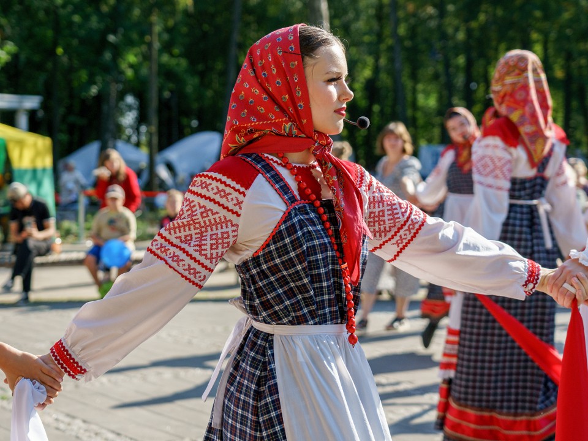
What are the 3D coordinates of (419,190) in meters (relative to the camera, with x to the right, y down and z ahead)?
(1.04, -0.25, 6.54)

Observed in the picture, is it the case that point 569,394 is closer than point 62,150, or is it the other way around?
point 569,394

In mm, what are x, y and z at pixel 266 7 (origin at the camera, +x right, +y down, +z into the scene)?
(-1204, -9429, 34844)

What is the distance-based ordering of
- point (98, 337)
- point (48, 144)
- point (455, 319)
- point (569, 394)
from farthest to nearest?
point (48, 144)
point (455, 319)
point (569, 394)
point (98, 337)

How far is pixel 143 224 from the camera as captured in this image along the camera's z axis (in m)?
19.6

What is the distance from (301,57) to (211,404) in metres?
3.50

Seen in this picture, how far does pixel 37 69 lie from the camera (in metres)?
29.6

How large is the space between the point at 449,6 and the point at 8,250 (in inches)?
864

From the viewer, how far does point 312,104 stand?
2.42 meters

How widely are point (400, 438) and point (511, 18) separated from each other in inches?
1015

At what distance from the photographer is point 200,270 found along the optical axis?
2.30m

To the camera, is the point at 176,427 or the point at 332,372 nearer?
the point at 332,372

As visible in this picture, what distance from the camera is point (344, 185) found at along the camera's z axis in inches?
98.9

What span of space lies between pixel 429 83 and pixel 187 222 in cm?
3642

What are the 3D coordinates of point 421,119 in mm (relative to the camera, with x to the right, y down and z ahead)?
(6958, -5516, 43188)

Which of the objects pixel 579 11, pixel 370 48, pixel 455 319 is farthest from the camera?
pixel 370 48

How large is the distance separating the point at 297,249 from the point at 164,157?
27358mm

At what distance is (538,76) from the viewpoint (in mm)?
4531

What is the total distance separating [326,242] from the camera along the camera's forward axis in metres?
2.38

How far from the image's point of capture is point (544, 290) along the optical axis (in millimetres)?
2785

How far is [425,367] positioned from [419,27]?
95.8 feet

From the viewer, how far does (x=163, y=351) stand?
22.6 ft

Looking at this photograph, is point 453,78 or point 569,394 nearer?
point 569,394
